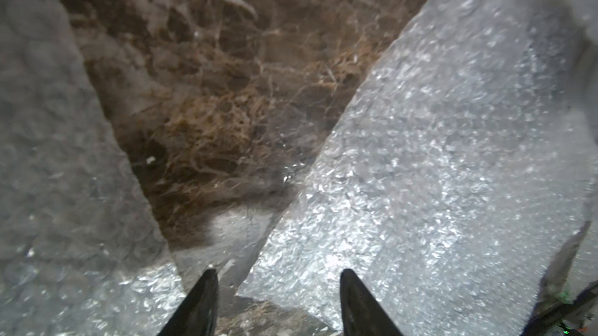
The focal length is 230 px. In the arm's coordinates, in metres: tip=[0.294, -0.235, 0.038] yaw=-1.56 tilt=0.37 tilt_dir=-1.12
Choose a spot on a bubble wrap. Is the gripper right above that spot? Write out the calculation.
Bubble wrap: at (69, 282)
Spot straight below the gripper: (261, 243)
Error right in the image ≈ -0.082 m
Error up in the image ≈ 0.002 m
Image right, in the arm's axes = (cos(yaw), sin(yaw)) = (cos(-1.56), sin(-1.56)) = (0.011, -1.000)
Image up, in the arm's axes = (-sin(yaw), cos(yaw)) = (1.000, 0.011)
Move = error right × image right + error up × image up = -0.082 × (0.011, -1.000) + 0.002 × (1.000, 0.011) = (0.001, 0.082) m
Target = tip + move = (0.294, -0.235) + (0.001, 0.082) = (0.295, -0.153) m
Distance to move = √(0.001² + 0.082²) = 0.082 m
Lined up (within 0.02 m)? 0.082 ≥ 0.02, so no
